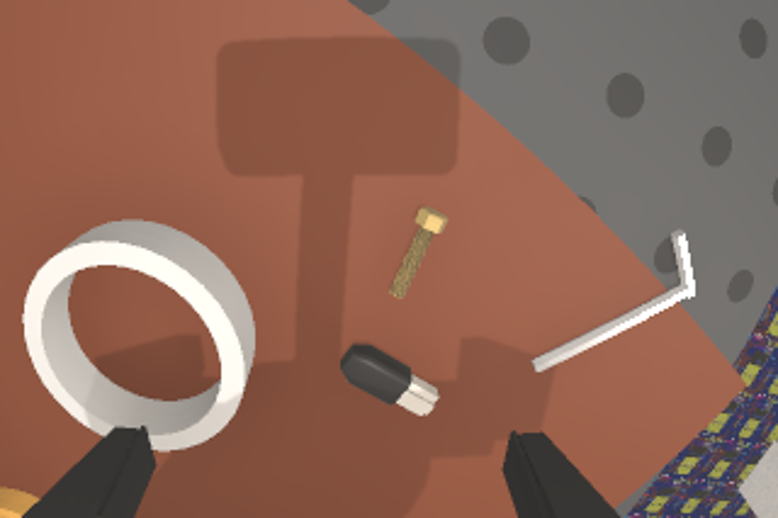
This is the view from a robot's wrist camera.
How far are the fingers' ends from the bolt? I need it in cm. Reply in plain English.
Looks like 8.1 cm.
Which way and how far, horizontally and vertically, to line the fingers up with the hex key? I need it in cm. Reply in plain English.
Roughly 12.5 cm to the right and 0.4 cm up.
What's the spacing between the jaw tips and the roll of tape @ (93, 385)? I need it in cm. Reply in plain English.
About 12.9 cm straight-line.
